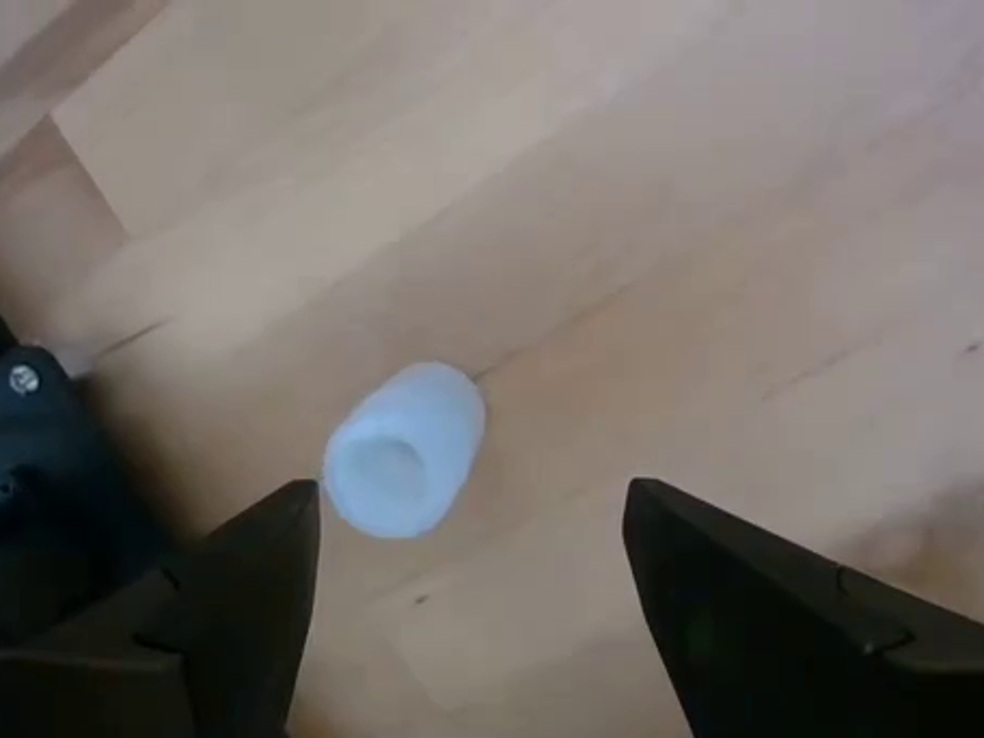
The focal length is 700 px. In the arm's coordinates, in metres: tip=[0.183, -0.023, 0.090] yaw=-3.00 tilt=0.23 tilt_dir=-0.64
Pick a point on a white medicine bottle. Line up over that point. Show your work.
White medicine bottle: pixel (404, 445)
Where the gripper would land: (497, 392)
Offset right in the picture: about -0.018 m
Offset up in the picture: about -0.001 m
Picture right, in the arm's axes = (cos(yaw), sin(yaw)) = (cos(-3.00), sin(-3.00)) = (-0.990, -0.141)
Picture up, in the arm's axes = (-sin(yaw), cos(yaw)) = (0.141, -0.990)
Move = offset right * picture right + offset up * picture up = -0.018 * (-0.990, -0.141) + (-0.001) * (0.141, -0.990) = (0.018, 0.004) m
Goal = tip + move = (0.183, -0.023) + (0.018, 0.004) = (0.201, -0.019) m
Length of the move = sqrt(0.018^2 + 0.004^2) = 0.018 m
Already lined up (within 0.02 m)? 0.018 < 0.02, so yes
